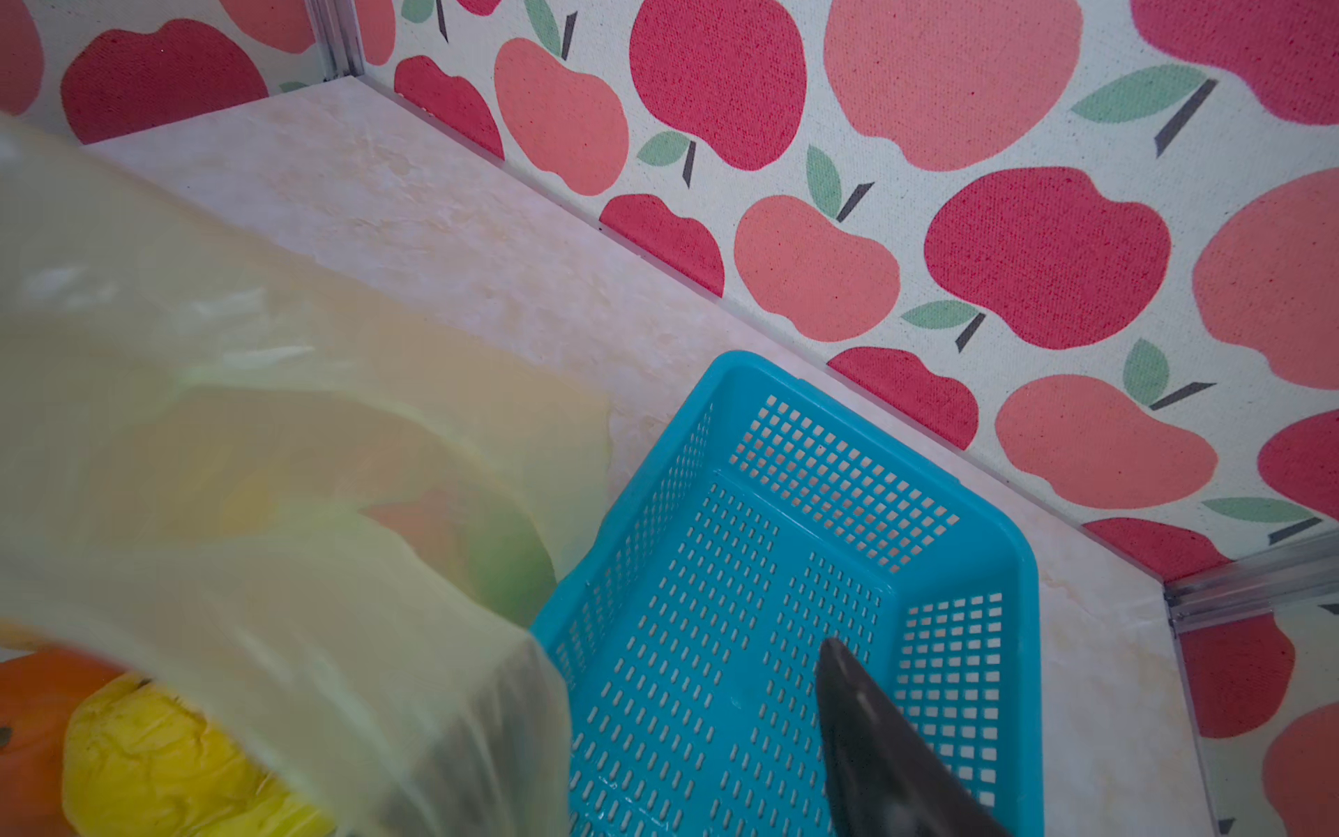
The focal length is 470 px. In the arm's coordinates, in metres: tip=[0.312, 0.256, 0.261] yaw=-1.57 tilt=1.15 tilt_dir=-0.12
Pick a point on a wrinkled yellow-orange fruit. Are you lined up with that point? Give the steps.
Wrinkled yellow-orange fruit: at (123, 757)
Where the gripper would land, going straight down: (565, 747)
Gap right in the image: about -0.169 m
Gap up in the image: about -0.008 m
Image right, in the arm's axes = (cos(yaw), sin(yaw)) = (cos(-1.57), sin(-1.57)) = (0.001, -1.000)
Image up, in the arm's axes = (-sin(yaw), cos(yaw)) = (1.000, 0.001)
Move = gap right * image right + gap up * image up = -0.169 * (0.001, -1.000) + (-0.008) * (1.000, 0.001) = (-0.008, 0.169) m
Goal = tip + move = (0.312, 0.256) + (-0.008, 0.169) = (0.304, 0.425) m
Length of the move = sqrt((-0.008)^2 + 0.169^2) = 0.169 m
Lined up (within 0.02 m)? 0.169 >= 0.02, so no
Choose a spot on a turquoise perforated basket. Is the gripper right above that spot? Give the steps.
Turquoise perforated basket: at (783, 533)
Where the gripper would land, going straight down: (565, 747)
Gap right in the image: about 0.165 m
Gap up in the image: about 0.142 m
Image right, in the arm's axes = (cos(yaw), sin(yaw)) = (cos(-1.57), sin(-1.57)) = (0.001, -1.000)
Image up, in the arm's axes = (-sin(yaw), cos(yaw)) = (1.000, 0.001)
Move = gap right * image right + gap up * image up = 0.165 * (0.001, -1.000) + 0.142 * (1.000, 0.001) = (0.142, -0.165) m
Goal = tip + move = (0.312, 0.256) + (0.142, -0.165) = (0.454, 0.091) m
Length of the move = sqrt(0.142^2 + (-0.165)^2) = 0.218 m
Lined up (within 0.02 m)? 0.218 >= 0.02, so no
